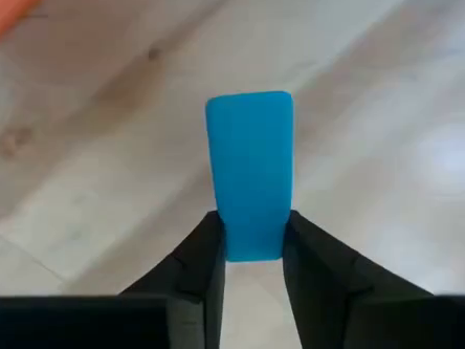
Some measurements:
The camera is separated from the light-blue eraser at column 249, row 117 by 3.3 inches.
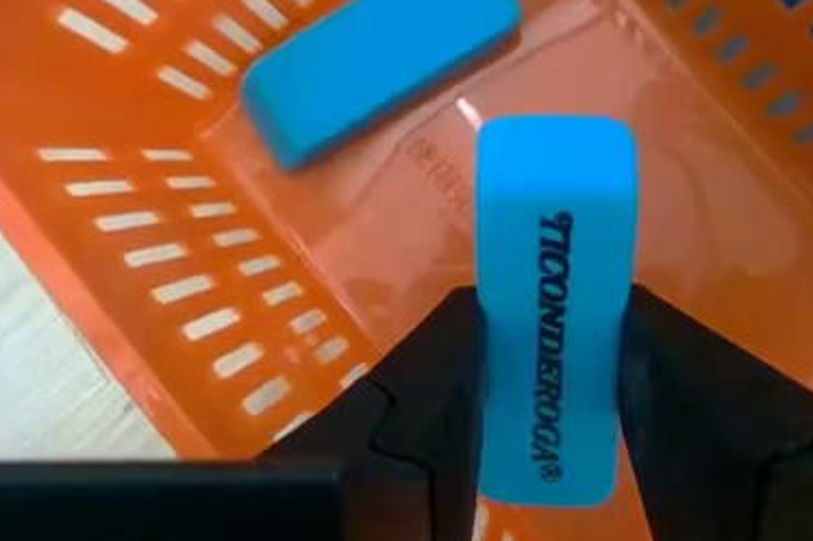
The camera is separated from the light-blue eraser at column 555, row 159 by 3.3 inches.
